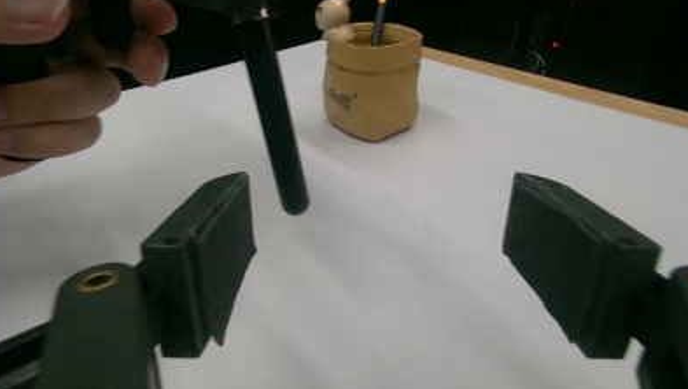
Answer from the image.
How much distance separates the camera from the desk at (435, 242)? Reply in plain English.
Its depth is about 0.215 m.
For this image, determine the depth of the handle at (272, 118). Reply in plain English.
I'd estimate 0.137 m.
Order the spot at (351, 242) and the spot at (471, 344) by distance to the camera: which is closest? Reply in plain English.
The spot at (471, 344) is in front.
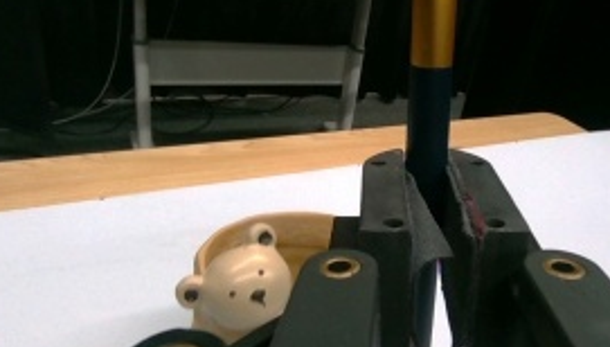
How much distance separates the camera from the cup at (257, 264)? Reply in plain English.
Its depth is about 0.157 m.
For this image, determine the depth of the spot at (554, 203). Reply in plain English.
I'd estimate 0.408 m.
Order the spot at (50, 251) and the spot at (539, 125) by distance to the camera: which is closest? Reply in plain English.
The spot at (50, 251) is in front.
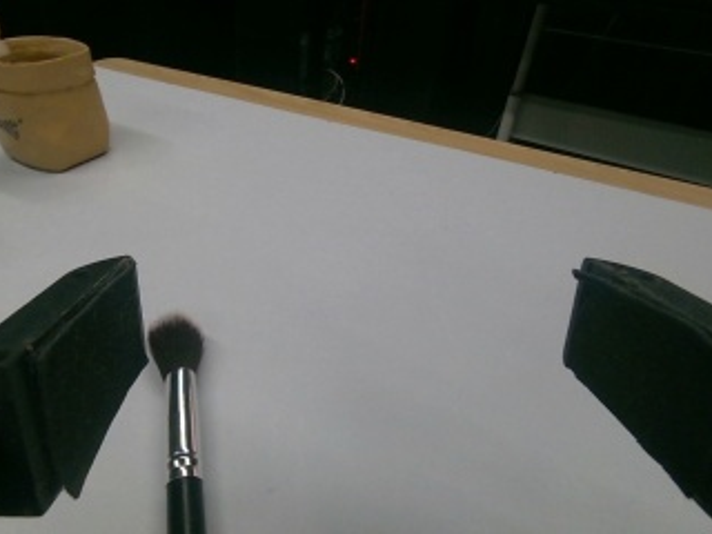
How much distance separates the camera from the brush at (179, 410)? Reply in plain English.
Its depth is about 0.174 m.
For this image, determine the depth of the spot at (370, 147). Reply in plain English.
I'd estimate 0.408 m.
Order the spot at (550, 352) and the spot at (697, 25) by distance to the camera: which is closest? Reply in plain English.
The spot at (550, 352) is in front.
